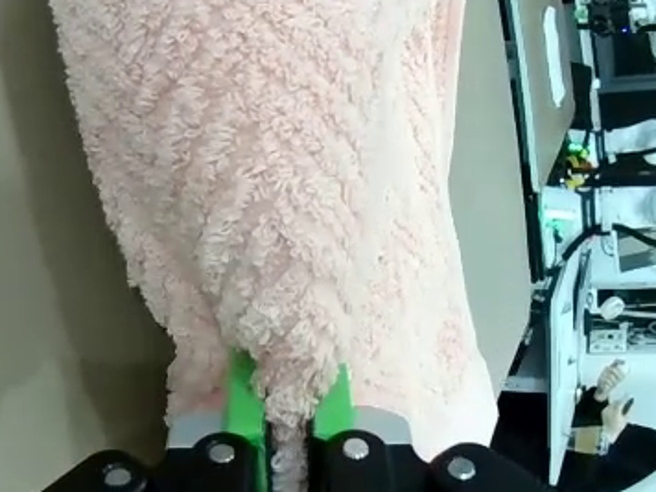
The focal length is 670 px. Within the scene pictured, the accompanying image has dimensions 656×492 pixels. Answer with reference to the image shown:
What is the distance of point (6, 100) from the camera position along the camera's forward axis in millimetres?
145

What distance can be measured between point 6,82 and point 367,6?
0.087 m

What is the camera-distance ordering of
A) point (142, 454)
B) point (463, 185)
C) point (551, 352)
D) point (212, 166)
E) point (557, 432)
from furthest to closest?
1. point (557, 432)
2. point (551, 352)
3. point (463, 185)
4. point (142, 454)
5. point (212, 166)

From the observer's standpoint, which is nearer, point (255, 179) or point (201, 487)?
point (201, 487)

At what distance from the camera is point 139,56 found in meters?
0.123

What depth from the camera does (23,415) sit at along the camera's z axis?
14.9 cm

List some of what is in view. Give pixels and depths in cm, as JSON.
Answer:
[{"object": "towel", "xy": [260, 107], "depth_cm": 12.8}]

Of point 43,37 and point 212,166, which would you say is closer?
point 212,166

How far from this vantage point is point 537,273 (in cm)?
162.1

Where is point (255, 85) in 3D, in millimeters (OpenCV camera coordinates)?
(-14, -31, 127)

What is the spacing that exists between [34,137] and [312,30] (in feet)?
0.247

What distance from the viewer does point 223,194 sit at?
130 millimetres

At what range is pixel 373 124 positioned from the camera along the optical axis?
5.56 inches

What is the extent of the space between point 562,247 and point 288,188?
165.7 centimetres

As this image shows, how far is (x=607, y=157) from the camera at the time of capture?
2.199m

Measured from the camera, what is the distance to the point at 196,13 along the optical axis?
122 mm

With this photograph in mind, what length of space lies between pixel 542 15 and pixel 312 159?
6.048ft

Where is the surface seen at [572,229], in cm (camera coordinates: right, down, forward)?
(62.6, -3.5, 164.2)
